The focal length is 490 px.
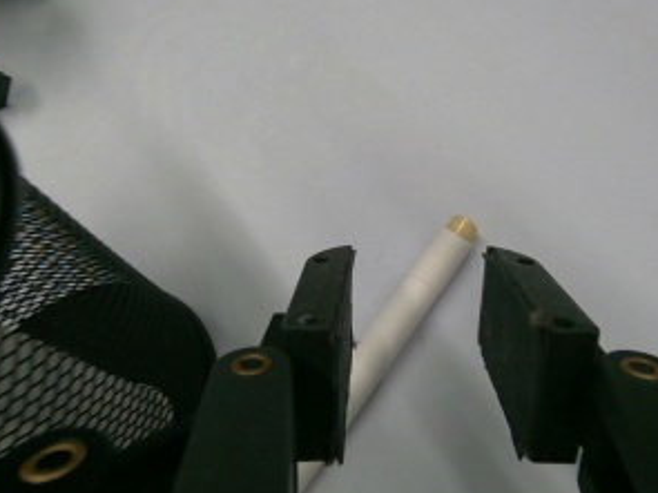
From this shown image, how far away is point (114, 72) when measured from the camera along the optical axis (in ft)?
0.82

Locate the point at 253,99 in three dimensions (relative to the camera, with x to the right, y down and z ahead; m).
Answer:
(-0.034, -0.067, 0.224)

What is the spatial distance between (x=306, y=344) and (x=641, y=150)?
0.558 ft

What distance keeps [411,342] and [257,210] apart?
0.08 meters

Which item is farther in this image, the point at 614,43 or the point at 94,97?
the point at 94,97

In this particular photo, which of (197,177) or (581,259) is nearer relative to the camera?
(581,259)

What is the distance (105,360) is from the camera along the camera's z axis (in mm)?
111

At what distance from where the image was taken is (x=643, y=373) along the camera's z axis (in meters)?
0.06

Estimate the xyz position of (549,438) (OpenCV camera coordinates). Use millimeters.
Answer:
(33, 28, 69)

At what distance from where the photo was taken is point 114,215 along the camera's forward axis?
0.20m

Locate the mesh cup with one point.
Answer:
(43,326)

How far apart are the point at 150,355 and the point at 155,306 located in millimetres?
16

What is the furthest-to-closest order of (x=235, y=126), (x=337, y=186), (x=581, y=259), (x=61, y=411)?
1. (x=235, y=126)
2. (x=337, y=186)
3. (x=581, y=259)
4. (x=61, y=411)

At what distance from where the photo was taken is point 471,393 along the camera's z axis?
0.481 feet

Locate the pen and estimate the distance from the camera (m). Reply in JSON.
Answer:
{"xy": [404, 306], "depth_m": 0.154}

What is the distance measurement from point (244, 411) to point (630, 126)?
0.19 meters

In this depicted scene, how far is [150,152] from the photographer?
0.22 m

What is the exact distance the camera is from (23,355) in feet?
0.29

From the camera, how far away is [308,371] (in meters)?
0.07
